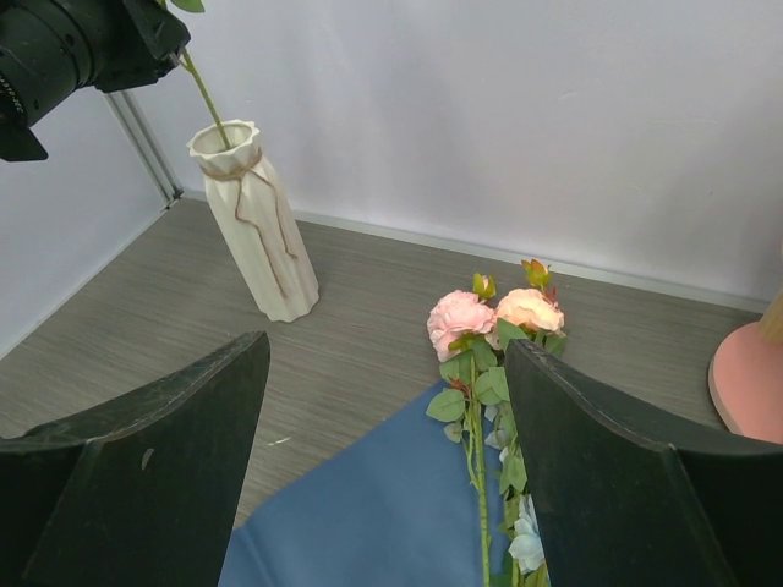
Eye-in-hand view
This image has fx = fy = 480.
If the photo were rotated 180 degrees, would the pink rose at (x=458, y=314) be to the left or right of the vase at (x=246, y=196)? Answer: left
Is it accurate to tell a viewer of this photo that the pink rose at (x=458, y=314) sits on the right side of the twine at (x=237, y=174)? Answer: yes
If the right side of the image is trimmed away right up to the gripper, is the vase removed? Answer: no
